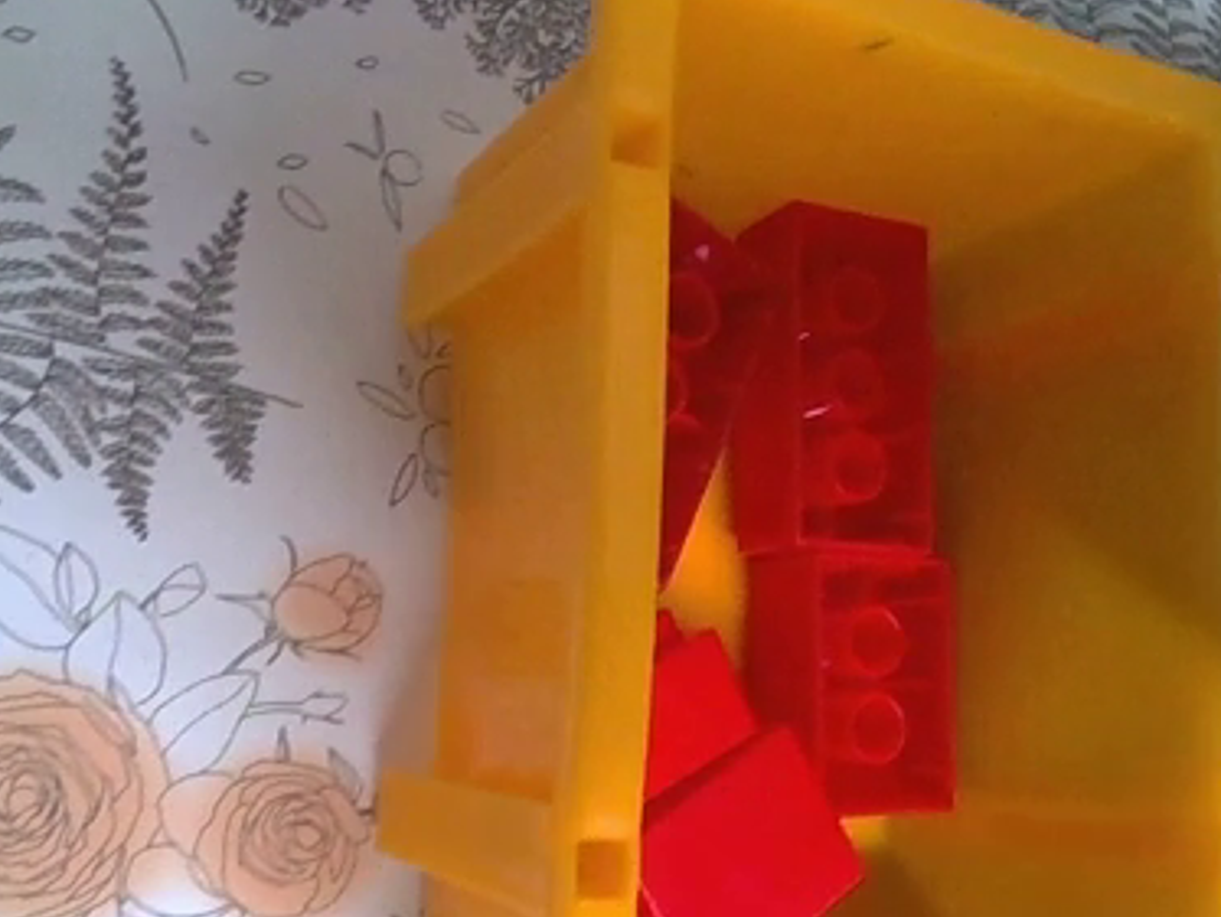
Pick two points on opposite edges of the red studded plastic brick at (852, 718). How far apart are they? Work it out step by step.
Actual size: about 4.8 cm
Edges: (852, 549), (852, 814)
Size in the image = 814 - 549 = 265 px
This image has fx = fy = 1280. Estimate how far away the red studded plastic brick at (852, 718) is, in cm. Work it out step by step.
Distance from the camera = focal length * actual size / size in the image = 1280 * 4.8 / 265 = 23.2 cm
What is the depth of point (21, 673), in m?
0.197
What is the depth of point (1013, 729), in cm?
23.3
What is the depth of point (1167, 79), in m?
0.200
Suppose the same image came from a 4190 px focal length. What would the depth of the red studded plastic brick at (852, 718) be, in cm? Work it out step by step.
Distance from the camera = focal length * actual size / size in the image = 4190 * 4.8 / 265 = 75.9 cm
